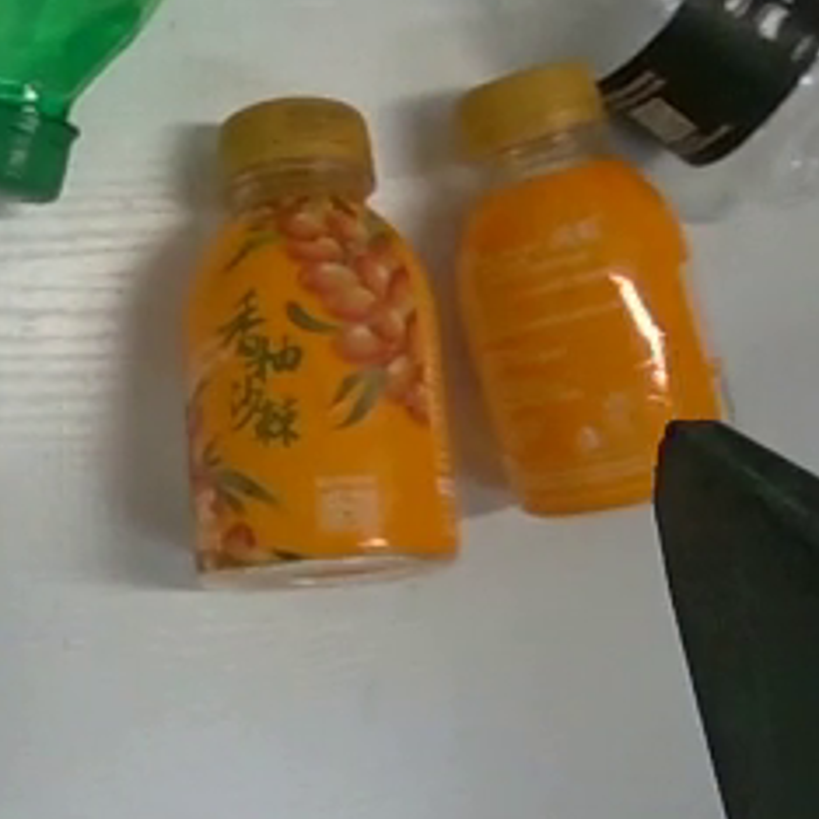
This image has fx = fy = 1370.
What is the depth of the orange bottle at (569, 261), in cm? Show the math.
True span ~ 11.6 cm
Endpoints: (523, 70), (628, 502)
Apparent span = sqrt((628 - 523)**2 + (502 - 70)**2) = 445 px
Distance from the camera = focal length * true span / apparent span = 1370 * 11.6 / 445 = 35.7 cm
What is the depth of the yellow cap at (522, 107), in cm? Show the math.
True span ~ 3.7 cm
Endpoints: (460, 128), (593, 85)
Apparent span = sqrt((593 - 460)**2 + (128 - 85)**2) = 140 px
Distance from the camera = focal length * true span / apparent span = 1370 * 3.7 / 140 = 36.2 cm
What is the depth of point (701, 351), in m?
0.355
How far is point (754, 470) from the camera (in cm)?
12.3
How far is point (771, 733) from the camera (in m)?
0.115
